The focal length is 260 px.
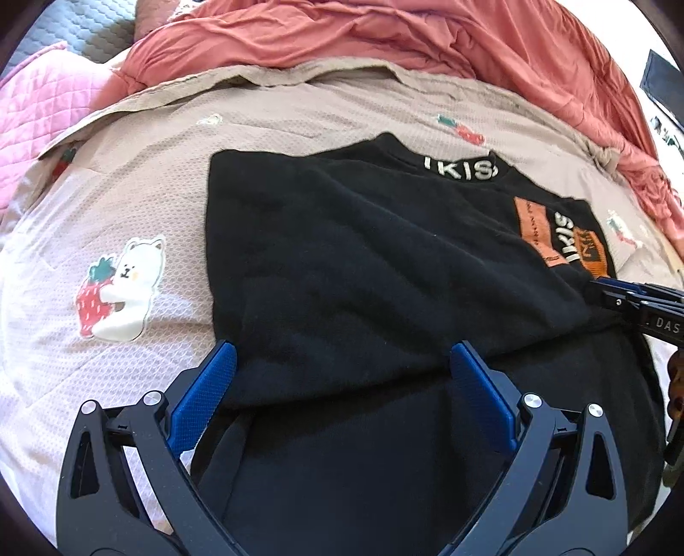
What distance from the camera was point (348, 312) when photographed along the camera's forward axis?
115 mm

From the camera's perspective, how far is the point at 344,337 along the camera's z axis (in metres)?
0.11

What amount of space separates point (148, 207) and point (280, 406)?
188 mm

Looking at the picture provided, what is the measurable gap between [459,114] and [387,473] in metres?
0.42

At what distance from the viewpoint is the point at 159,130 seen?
0.753 feet

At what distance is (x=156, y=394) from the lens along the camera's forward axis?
64mm

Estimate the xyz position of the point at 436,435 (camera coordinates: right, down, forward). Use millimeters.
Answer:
(43, 74, 97)

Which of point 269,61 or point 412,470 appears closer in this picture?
point 412,470

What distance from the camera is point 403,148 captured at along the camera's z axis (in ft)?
0.71

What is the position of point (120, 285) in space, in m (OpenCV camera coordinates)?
(-0.149, 0.009, 0.130)

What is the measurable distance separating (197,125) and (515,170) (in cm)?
36.5

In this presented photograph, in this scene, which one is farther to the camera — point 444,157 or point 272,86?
point 272,86

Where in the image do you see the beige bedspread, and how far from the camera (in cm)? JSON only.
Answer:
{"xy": [141, 180], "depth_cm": 18.7}

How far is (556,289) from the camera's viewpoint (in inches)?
5.41

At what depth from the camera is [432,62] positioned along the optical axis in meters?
0.38

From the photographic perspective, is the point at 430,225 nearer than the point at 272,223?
No

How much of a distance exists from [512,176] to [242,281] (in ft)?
0.90

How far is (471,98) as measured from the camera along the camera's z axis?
1.128ft

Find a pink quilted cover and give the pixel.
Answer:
[46, 115]
